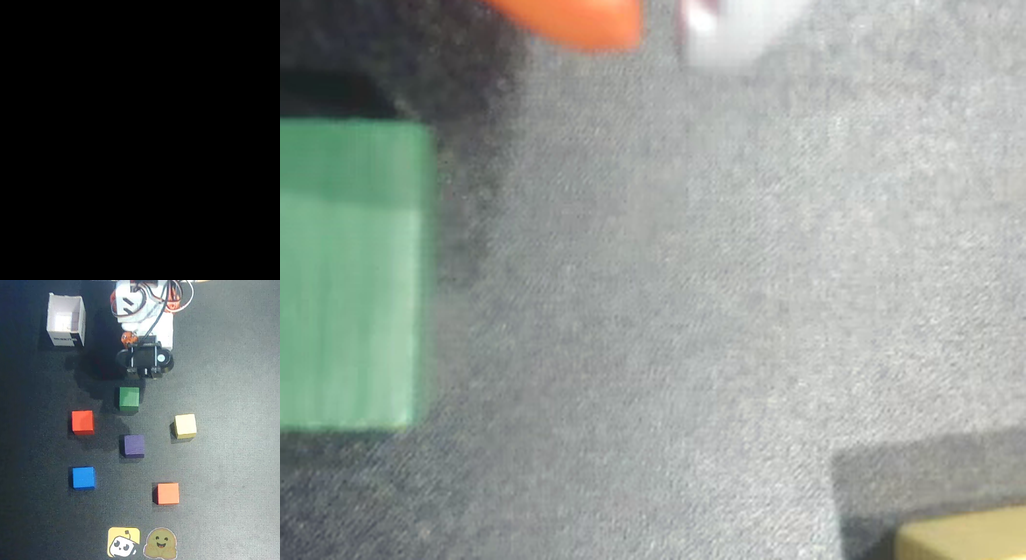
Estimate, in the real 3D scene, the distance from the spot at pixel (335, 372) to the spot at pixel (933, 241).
That's roughly 7.6 centimetres.
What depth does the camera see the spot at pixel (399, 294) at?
The camera is 12.8 centimetres from the spot at pixel (399, 294).
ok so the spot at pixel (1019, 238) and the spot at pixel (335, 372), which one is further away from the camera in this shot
I'd go with the spot at pixel (1019, 238).
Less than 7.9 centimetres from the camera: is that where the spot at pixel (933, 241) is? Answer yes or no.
no
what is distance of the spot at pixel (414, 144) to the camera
About 12.8 centimetres.
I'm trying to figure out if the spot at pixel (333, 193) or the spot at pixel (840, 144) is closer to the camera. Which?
The spot at pixel (333, 193), by the look of it.
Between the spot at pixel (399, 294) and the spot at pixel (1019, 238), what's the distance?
It's about 8.0 centimetres.
